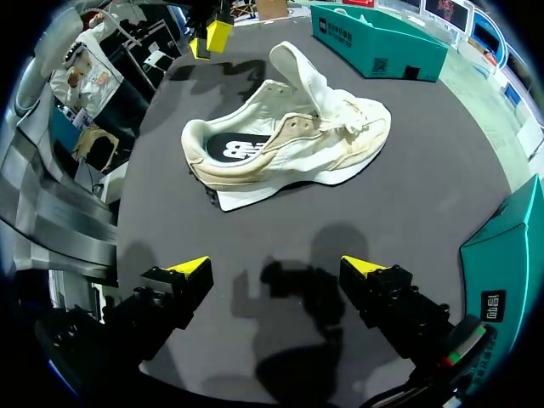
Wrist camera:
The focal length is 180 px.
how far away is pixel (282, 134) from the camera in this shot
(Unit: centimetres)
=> 15.6 centimetres
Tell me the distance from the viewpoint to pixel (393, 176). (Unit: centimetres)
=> 22.5 centimetres
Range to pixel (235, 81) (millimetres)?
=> 381 millimetres
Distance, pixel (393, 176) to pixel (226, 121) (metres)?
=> 0.245 metres
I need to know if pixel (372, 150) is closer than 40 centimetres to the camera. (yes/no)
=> yes
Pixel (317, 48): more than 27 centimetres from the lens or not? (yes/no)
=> yes
